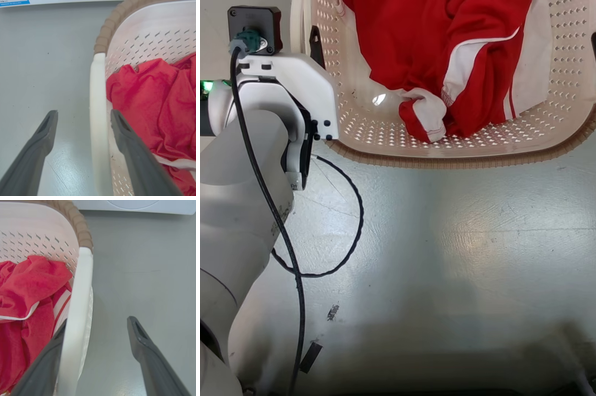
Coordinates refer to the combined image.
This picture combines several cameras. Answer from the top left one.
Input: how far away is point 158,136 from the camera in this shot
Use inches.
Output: Approx. 8.5 in.
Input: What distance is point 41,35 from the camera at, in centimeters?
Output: Approx. 24.9 cm.
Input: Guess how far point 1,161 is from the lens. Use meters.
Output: Approx. 0.225 m.
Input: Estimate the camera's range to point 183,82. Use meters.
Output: Approx. 0.205 m.
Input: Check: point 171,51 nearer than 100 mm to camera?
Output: No.
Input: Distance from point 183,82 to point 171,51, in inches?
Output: Approx. 1.9 in.
